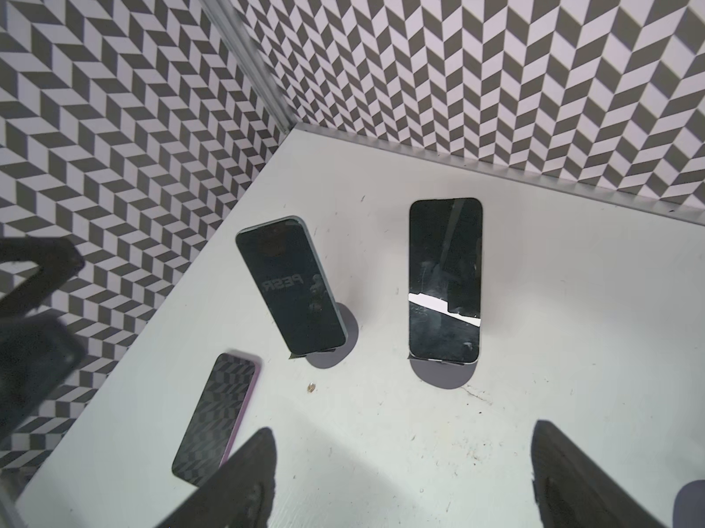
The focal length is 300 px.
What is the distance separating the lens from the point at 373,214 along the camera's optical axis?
47.7cm

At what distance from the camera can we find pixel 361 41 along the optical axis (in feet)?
1.381

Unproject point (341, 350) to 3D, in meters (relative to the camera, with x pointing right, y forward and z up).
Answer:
(-0.011, 0.391, -0.110)

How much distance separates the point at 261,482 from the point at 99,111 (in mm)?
570

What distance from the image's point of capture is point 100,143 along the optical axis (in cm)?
48.9

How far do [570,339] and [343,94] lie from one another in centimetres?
48.7

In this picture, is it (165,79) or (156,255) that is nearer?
(165,79)

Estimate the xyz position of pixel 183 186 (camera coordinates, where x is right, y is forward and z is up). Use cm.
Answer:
(-30.2, 59.4, 13.0)

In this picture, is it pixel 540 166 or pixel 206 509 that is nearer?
pixel 206 509

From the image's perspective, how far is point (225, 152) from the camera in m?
0.638

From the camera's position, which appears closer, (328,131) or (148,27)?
(148,27)

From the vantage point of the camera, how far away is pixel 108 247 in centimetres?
53.2

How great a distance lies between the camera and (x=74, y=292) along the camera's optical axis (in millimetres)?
516

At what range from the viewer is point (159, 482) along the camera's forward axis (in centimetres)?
39.9

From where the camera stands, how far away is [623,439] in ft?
0.803

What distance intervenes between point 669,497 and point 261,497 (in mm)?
363

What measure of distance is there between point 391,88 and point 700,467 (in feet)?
1.788

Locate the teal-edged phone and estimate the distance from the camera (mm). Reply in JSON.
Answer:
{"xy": [291, 288], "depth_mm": 314}
